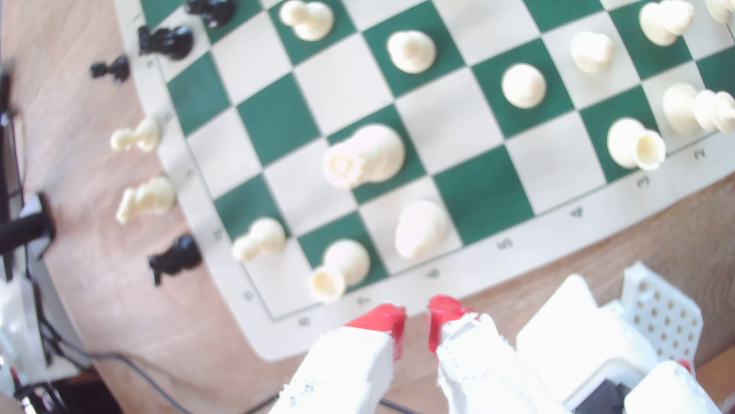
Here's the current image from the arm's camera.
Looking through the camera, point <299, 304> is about 23.7 centimeters away.
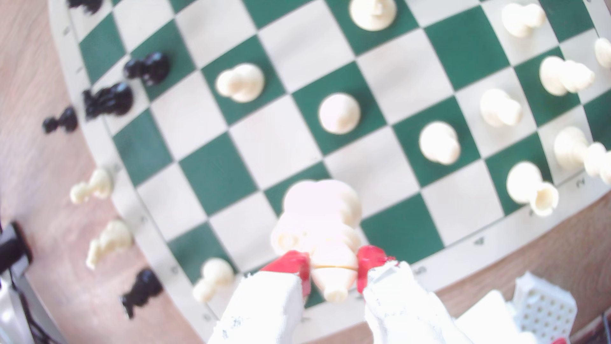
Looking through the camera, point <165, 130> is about 20.2 centimeters away.
